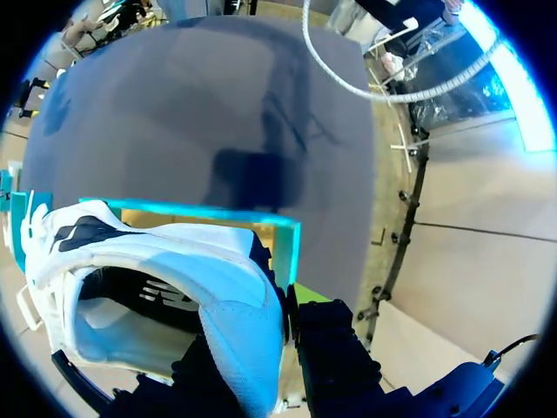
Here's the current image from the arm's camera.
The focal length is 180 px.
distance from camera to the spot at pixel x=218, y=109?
341 mm

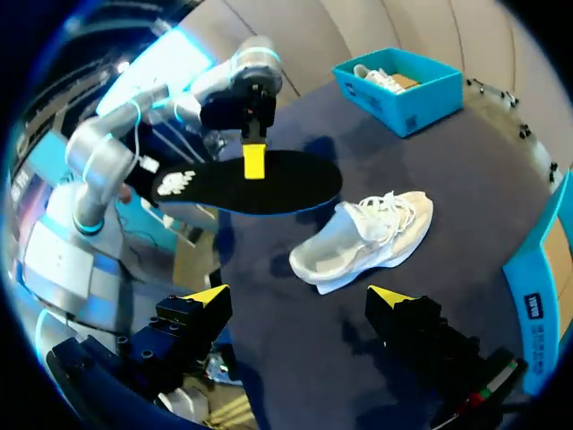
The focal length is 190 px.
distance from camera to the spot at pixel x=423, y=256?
300 mm

